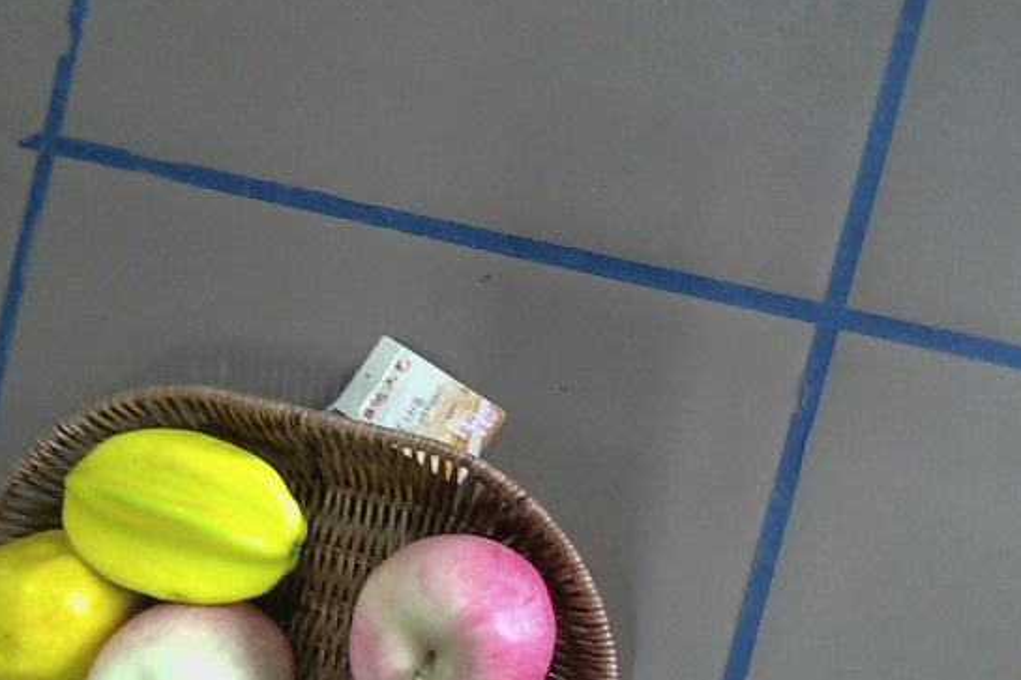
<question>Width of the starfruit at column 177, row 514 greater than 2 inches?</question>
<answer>yes</answer>
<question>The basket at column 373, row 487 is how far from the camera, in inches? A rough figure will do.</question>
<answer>I'd say 16 inches.</answer>
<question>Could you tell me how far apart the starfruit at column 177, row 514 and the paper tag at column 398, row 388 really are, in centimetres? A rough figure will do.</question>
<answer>I'd say 11 centimetres.</answer>
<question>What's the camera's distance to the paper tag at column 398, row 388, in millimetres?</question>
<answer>Roughly 406 millimetres from the viewpoint.</answer>
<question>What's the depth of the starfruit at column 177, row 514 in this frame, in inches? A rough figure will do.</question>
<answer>About 14 inches from the camera.</answer>
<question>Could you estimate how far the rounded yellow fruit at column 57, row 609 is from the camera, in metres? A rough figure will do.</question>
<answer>I'd estimate 0.36 metres.</answer>
